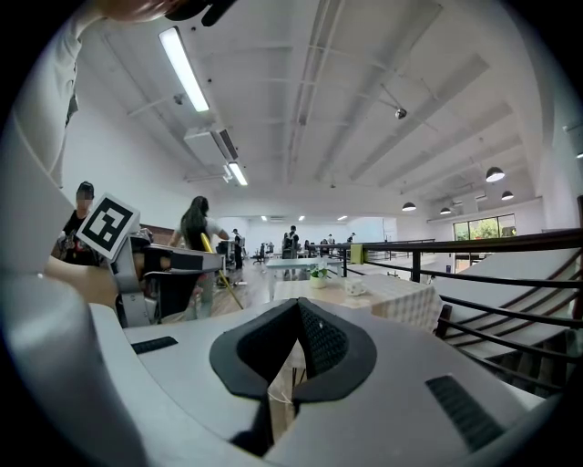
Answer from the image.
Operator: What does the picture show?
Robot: A fisheye view past a dark gripper into a bright, white room with people, tables and a black railing.
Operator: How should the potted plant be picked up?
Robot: Gently by its pot, kept upright
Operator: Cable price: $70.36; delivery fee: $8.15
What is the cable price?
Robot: $70.36
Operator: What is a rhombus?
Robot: A rhombus is a four-sided flat shape whose sides are all equal in length.
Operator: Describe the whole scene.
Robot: A large white room with exposed ceiling beams and hanging lamps is seen through a wide-angle lens. A table with a cloth and a small potted plant stands beyond the gripper, next to a black railing. Several people are on the left and in the background.
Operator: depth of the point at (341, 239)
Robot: 5.43 meters
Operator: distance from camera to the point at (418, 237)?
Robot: 4.80 meters
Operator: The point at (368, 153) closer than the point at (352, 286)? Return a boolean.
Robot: false
